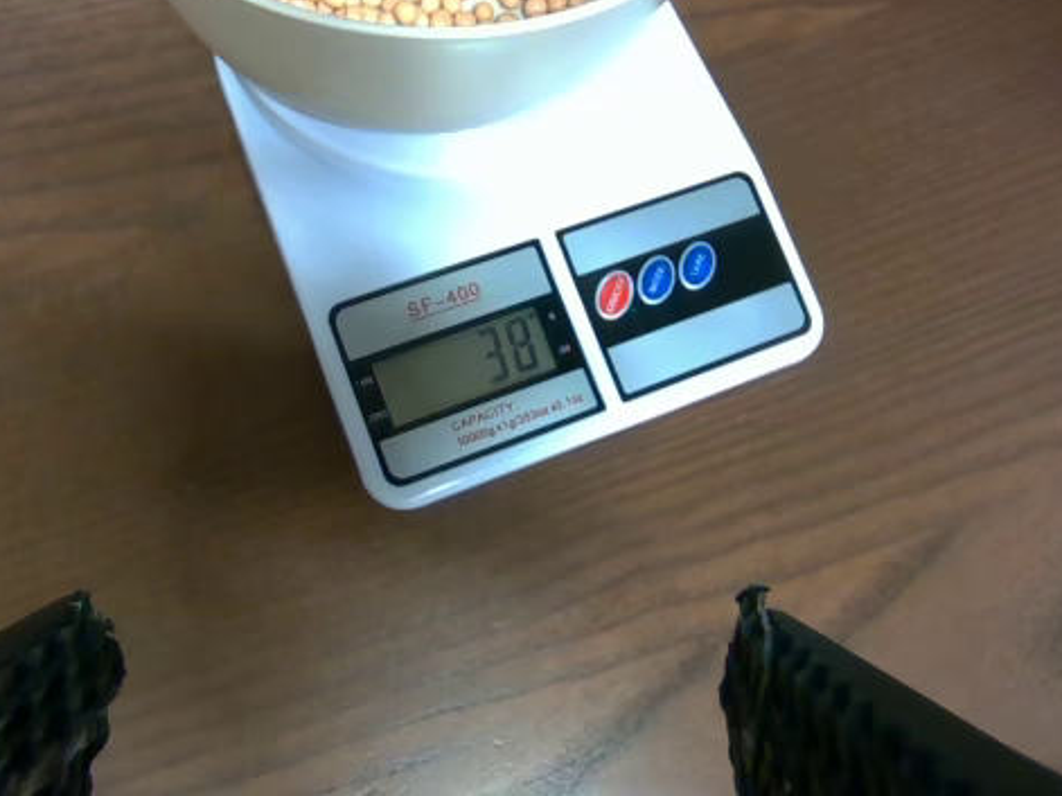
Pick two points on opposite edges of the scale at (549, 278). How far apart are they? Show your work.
Actual span ≈ 15.0 cm
Opposite edges: (296, 293), (738, 130)
Span in pixels = √((738 − 296)² + (293 − 130)²) = 471 px
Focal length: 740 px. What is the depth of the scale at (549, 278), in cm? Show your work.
Distance from the camera = focal length × actual span / span in pixels = 740 × 15.0 / 471 = 23.6 cm
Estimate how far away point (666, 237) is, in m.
0.226
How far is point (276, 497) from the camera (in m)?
0.219
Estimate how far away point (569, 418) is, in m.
0.216
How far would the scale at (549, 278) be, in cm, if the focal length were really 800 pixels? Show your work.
Distance from the camera = focal length × actual span / span in pixels = 800 × 15.0 / 471 = 25.5 cm
